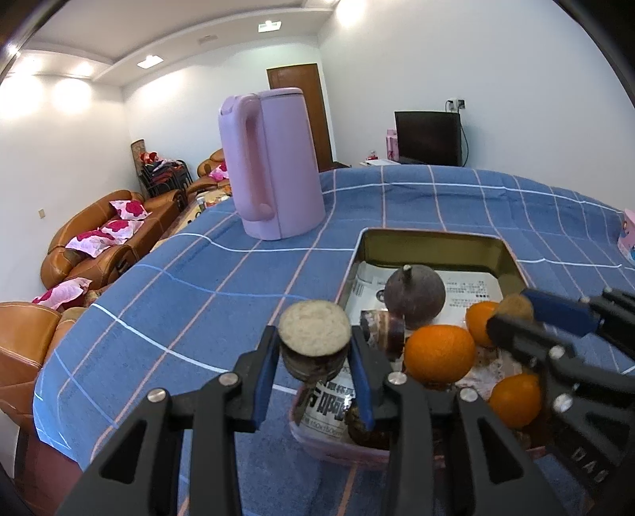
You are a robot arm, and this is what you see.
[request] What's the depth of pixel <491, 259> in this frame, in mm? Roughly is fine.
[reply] Looks like 195mm.
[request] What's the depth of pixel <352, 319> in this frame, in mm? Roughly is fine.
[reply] Looks like 192mm.
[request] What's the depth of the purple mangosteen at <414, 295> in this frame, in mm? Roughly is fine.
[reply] Looks like 158mm.
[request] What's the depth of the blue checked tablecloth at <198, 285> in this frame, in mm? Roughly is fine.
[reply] Looks like 267mm.
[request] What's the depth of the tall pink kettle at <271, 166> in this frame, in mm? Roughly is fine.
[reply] Looks like 290mm.
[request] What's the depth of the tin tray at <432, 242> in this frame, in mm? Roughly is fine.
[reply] Looks like 216mm.
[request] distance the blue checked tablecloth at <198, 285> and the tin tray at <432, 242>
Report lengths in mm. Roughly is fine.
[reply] About 262mm.
